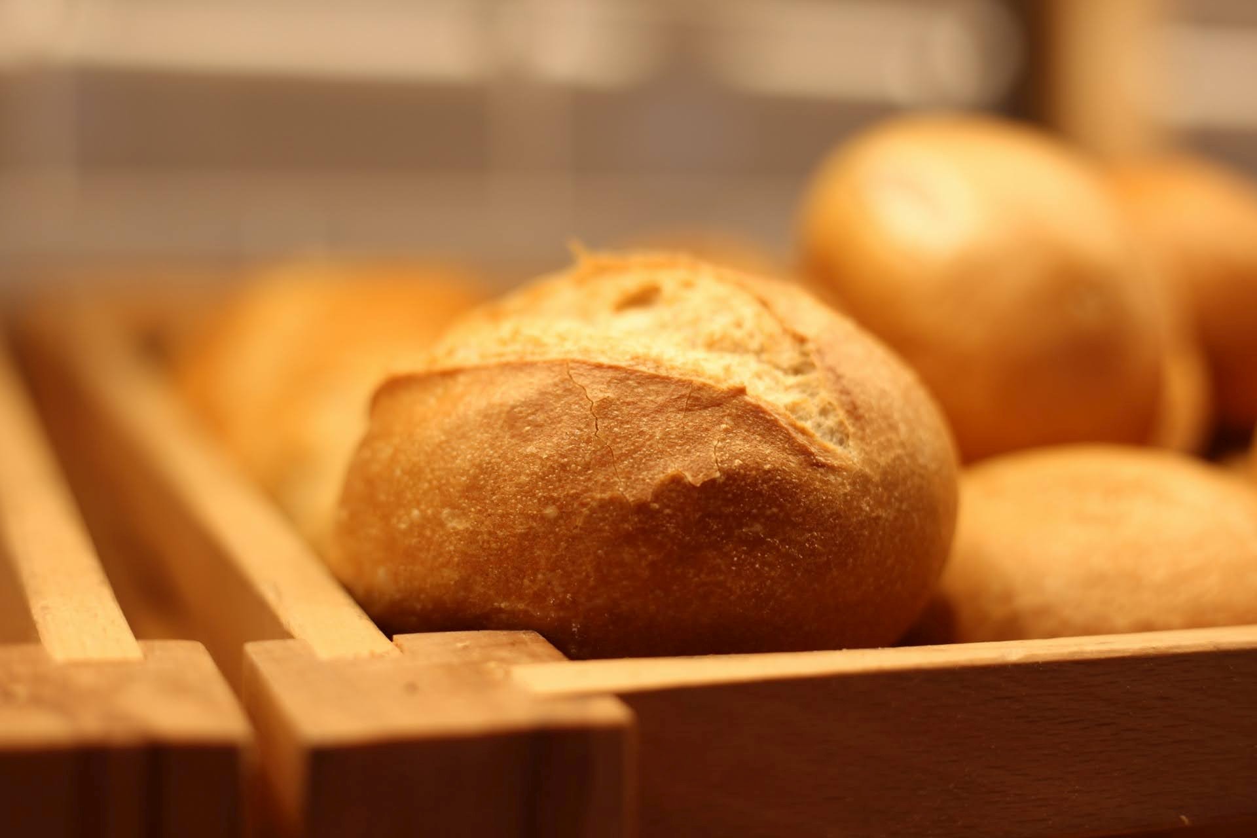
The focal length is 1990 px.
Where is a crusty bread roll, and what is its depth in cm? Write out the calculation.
Position in the image: (653, 470)
Edges: (351, 475), (954, 465)
Apparent span = √((954 - 351)² + (475 - 465)²) = 603 px
True span ≈ 9.5 cm
Depth = focal length × true span / apparent span = 1990 × 9.5 / 603 = 31.4 cm
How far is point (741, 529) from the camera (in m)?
0.30
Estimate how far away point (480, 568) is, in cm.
31.0
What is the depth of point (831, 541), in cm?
30.9
